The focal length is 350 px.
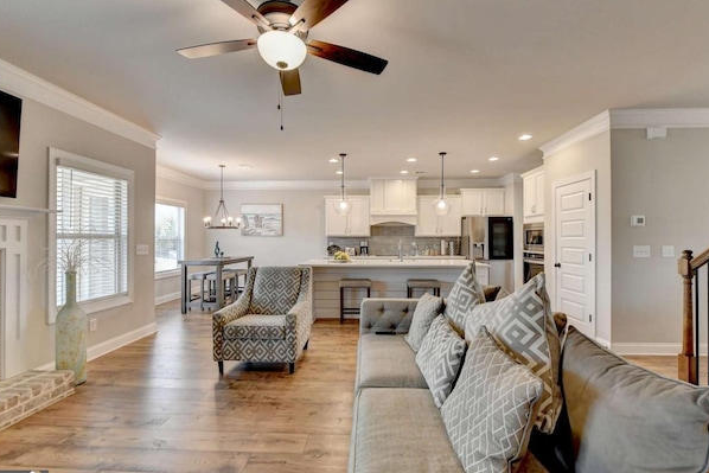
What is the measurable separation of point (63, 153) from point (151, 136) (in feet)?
4.26

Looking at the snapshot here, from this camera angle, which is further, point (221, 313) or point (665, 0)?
point (221, 313)

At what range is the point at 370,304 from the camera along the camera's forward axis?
297 centimetres

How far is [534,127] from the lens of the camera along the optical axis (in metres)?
4.12

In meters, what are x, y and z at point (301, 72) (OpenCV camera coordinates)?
(-0.42, -1.29, 2.78)

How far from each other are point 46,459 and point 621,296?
4955 millimetres

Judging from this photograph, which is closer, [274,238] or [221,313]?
[221,313]

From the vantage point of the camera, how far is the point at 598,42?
92.6 inches

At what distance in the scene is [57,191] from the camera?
3.19m

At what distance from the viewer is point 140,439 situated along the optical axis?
6.99 ft

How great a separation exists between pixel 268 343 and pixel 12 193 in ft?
7.63

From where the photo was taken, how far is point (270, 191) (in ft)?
25.7

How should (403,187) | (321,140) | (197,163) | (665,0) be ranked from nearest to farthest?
1. (665,0)
2. (321,140)
3. (197,163)
4. (403,187)

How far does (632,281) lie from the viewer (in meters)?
3.74

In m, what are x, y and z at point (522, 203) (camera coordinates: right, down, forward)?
(3.29, -0.65, 6.91)

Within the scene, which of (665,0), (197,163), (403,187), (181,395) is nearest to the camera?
(665,0)

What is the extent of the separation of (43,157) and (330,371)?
124 inches

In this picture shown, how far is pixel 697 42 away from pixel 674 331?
2878mm

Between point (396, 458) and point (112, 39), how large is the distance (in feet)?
9.54

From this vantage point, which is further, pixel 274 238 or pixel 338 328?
pixel 274 238

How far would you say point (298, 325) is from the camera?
125 inches

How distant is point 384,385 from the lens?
187 centimetres

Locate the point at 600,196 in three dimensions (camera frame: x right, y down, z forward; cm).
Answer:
(271, -44, 388)
